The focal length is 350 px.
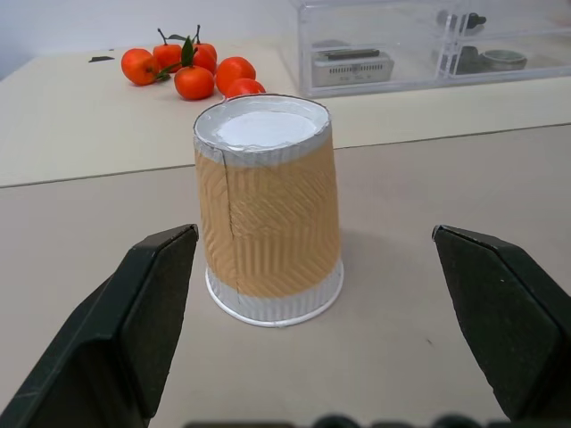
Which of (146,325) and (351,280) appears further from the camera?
(351,280)

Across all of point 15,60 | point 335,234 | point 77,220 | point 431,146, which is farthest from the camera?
point 15,60

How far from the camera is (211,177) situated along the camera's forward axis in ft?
0.434

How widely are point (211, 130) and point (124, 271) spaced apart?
0.256 feet

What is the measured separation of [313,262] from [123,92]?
370mm

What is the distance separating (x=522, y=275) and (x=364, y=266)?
121 mm

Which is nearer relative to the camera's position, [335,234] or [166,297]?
[166,297]

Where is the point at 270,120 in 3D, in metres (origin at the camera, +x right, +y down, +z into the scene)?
(-0.005, -0.036, 0.136)

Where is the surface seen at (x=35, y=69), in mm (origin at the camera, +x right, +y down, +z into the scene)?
(-371, -217, 518)

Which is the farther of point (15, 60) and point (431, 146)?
point (15, 60)

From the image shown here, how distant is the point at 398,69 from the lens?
36.4 centimetres

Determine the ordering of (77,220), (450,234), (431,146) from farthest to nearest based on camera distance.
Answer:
(431,146) → (77,220) → (450,234)

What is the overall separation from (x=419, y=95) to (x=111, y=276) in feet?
1.221

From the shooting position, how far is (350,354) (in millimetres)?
150

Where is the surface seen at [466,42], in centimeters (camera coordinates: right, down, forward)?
(18.5, -17.7, 35.5)

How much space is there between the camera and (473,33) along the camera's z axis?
35.0cm

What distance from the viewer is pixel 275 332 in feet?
0.527

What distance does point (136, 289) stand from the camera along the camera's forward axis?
64mm

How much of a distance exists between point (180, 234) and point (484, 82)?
410mm

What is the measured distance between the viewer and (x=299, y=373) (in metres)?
0.145

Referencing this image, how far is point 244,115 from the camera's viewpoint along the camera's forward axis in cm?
14.1

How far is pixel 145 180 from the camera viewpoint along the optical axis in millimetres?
264

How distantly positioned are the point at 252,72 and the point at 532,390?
35.7 cm
